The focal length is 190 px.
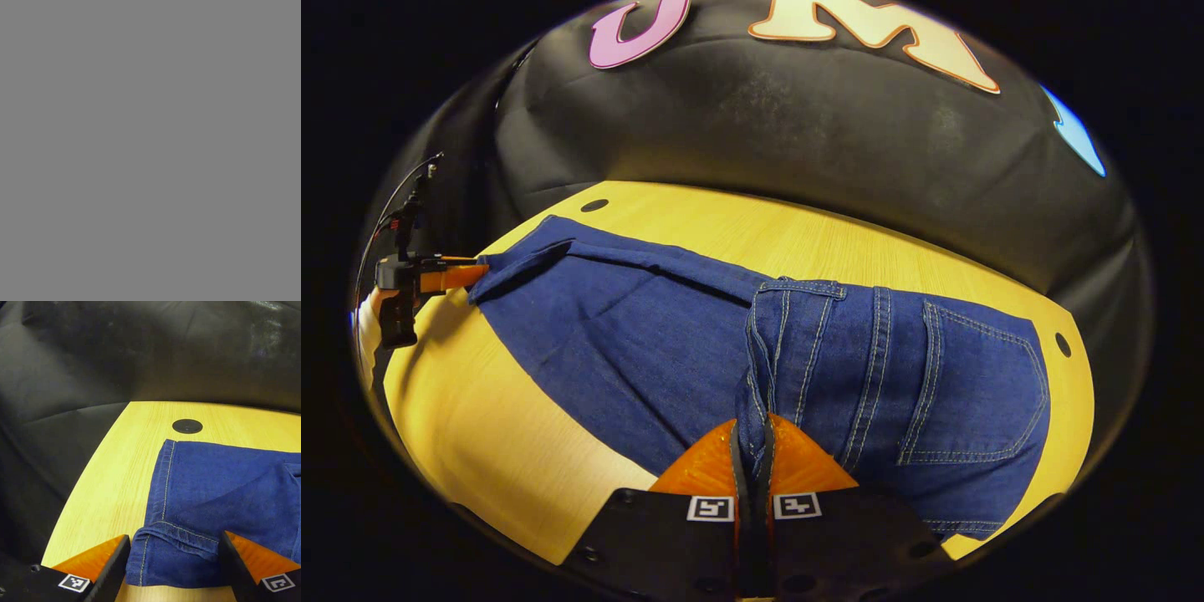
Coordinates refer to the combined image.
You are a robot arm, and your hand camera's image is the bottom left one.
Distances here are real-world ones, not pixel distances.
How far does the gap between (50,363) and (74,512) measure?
0.362 m

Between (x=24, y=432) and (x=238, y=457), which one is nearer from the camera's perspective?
(x=238, y=457)

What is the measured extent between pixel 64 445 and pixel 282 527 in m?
0.422

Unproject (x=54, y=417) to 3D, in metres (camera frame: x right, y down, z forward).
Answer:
(-0.224, -0.090, 0.371)

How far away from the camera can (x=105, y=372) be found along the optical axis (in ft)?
1.121

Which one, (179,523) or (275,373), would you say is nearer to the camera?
(179,523)

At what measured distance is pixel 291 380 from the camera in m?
0.281

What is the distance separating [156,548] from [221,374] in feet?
1.175

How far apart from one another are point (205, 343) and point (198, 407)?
15.5 centimetres

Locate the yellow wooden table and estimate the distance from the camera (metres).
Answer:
(109, 483), 0.204 metres

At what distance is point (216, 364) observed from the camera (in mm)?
306

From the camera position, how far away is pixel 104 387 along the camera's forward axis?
364 mm

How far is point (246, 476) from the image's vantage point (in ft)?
0.586

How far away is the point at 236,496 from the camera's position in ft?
0.515

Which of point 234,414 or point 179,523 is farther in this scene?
point 234,414

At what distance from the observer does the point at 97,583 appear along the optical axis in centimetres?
6.3

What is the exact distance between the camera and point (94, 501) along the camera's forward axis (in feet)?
0.601

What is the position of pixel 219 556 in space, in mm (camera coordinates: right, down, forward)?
(51, 92, 110)
